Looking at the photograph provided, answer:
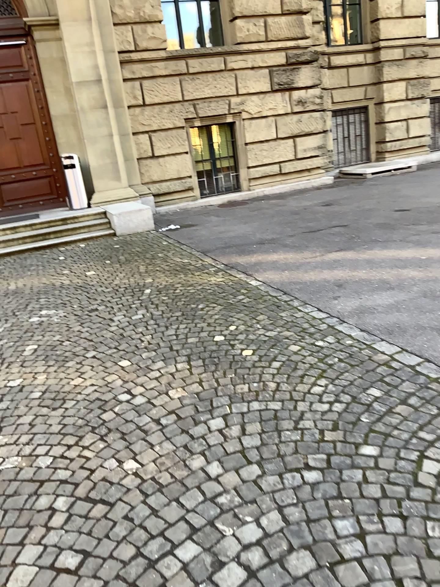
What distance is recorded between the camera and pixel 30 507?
7.12 feet

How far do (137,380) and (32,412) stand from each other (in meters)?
0.66

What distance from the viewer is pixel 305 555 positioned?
1754mm

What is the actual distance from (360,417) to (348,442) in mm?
217

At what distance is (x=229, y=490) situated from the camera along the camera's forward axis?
211 centimetres

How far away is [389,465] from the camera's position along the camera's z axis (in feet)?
6.95

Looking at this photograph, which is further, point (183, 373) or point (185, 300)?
point (185, 300)

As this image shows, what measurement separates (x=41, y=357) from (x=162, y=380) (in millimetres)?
1173

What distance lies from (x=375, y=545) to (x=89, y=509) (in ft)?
3.87

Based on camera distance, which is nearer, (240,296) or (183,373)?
(183,373)

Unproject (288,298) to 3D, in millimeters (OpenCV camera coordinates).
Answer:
(609, 96, 4246)

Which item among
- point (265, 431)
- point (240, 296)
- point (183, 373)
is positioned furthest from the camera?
point (240, 296)

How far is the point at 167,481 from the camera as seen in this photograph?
7.27ft

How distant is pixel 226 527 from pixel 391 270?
10.9ft

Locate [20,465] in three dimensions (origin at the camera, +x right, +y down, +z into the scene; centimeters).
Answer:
(-100, 90, 246)

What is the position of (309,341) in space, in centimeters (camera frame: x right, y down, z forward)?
(63, 38, 339)

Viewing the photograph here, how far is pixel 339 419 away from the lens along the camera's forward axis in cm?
248

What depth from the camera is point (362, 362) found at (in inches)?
119

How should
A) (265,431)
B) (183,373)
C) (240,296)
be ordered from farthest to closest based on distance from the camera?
(240,296)
(183,373)
(265,431)

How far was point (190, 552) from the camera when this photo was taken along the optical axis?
1.83 m

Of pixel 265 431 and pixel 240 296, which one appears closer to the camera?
pixel 265 431

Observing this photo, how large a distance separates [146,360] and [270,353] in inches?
34.2

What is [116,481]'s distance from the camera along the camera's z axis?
2254 millimetres
